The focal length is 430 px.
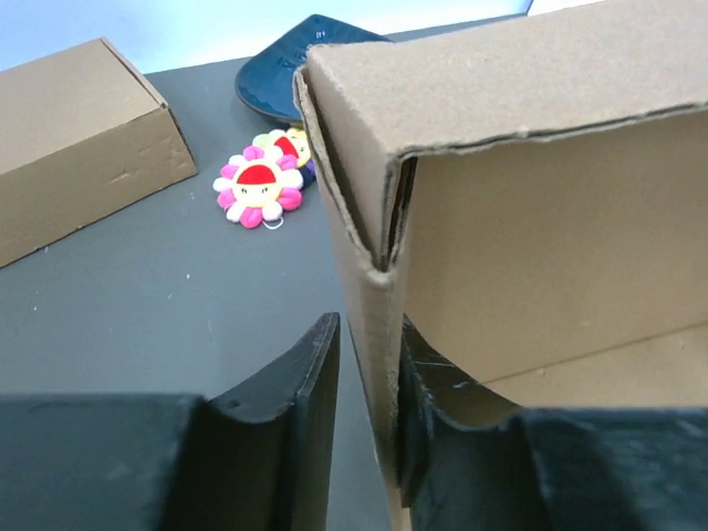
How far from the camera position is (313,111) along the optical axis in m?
0.10

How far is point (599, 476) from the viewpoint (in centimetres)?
3.0

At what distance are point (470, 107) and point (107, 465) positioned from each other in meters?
0.07

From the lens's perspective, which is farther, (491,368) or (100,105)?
(100,105)

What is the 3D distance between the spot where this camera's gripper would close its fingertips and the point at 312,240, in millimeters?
165

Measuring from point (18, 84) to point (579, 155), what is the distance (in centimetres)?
45.3

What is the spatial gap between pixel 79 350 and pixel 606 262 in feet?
0.98

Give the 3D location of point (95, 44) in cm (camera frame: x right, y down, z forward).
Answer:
(-25.6, -21.5, 41.4)

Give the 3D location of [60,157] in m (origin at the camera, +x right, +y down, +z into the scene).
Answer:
(-0.211, -0.077, 0.302)

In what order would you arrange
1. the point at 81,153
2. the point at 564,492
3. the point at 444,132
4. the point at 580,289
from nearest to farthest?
the point at 564,492 < the point at 444,132 < the point at 580,289 < the point at 81,153

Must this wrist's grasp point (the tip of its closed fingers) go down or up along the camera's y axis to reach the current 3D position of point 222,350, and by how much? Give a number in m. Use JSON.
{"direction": "down", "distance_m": 0.031}

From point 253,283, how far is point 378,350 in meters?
0.21

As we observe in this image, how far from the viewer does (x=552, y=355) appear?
8.99 inches

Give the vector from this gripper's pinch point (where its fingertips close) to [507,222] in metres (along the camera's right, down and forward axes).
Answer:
(0.056, -0.036, 0.018)

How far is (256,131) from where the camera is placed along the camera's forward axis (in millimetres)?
401

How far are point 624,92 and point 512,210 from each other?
0.09m

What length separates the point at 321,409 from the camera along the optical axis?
88 millimetres

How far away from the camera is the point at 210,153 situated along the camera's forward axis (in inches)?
15.17

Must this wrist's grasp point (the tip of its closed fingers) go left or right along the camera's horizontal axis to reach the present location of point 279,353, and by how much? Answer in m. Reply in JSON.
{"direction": "left", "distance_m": 0.048}

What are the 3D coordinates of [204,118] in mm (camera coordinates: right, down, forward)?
(-153, -145, 424)

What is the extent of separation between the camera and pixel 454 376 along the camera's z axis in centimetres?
8.9

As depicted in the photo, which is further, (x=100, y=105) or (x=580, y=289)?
(x=100, y=105)

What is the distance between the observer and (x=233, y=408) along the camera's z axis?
69 mm

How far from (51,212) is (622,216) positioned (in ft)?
1.20

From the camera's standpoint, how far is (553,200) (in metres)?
0.16

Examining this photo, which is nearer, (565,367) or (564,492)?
(564,492)

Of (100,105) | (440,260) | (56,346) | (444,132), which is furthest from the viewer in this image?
(100,105)
